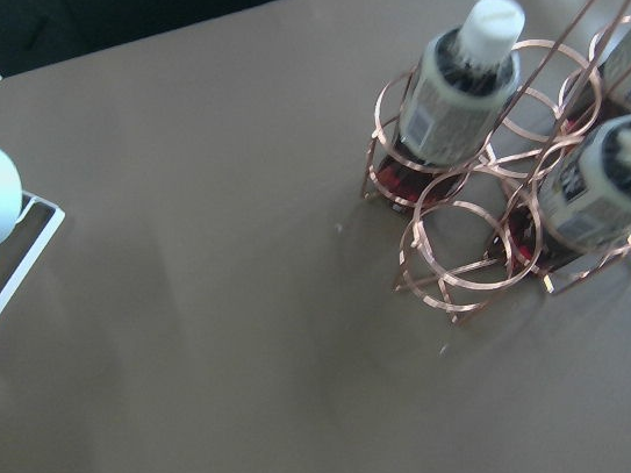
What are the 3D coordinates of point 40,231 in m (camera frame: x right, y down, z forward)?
(-0.241, -0.004, 0.479)

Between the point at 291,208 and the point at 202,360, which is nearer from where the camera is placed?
the point at 202,360

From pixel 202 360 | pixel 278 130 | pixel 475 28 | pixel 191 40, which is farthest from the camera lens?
pixel 191 40

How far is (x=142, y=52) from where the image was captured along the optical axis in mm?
545

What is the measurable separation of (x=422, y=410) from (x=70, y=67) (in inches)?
18.15

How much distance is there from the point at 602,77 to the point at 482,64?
7.38 inches

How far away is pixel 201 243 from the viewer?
474 millimetres

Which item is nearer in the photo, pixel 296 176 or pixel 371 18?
pixel 296 176

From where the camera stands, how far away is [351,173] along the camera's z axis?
49.7 cm

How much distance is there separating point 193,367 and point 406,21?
0.400 meters

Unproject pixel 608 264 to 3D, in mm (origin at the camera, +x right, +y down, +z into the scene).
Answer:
(246, 23, 450)

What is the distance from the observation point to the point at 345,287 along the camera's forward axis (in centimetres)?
45.9

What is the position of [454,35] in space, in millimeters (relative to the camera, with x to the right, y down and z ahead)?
(84, -120, 323)

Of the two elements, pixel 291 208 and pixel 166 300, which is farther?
pixel 291 208

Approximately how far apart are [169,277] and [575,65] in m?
0.445

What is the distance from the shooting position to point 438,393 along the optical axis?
428 mm

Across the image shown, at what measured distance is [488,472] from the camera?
0.406 meters

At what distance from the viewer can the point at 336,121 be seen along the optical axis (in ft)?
1.695

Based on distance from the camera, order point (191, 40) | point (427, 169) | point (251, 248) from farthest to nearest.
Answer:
point (191, 40) > point (251, 248) > point (427, 169)

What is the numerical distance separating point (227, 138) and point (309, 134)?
7.8 cm

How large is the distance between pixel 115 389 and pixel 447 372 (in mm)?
265

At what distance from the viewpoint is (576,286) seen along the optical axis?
0.459 meters

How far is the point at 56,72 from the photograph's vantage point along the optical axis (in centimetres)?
53.8
